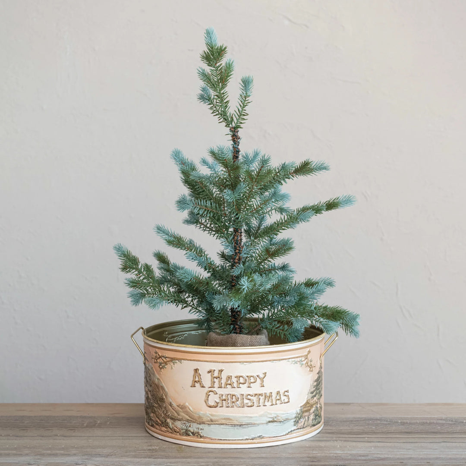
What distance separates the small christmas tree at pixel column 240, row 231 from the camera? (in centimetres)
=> 131.8 cm.
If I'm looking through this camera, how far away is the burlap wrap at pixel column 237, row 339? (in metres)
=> 1.255 m.
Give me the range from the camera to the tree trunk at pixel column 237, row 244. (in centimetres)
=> 131.6 cm.
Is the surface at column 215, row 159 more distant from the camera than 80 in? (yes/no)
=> No.
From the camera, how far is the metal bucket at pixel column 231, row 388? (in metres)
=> 1.204 m.
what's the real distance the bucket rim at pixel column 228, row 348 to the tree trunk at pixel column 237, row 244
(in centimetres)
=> 19.0 cm.
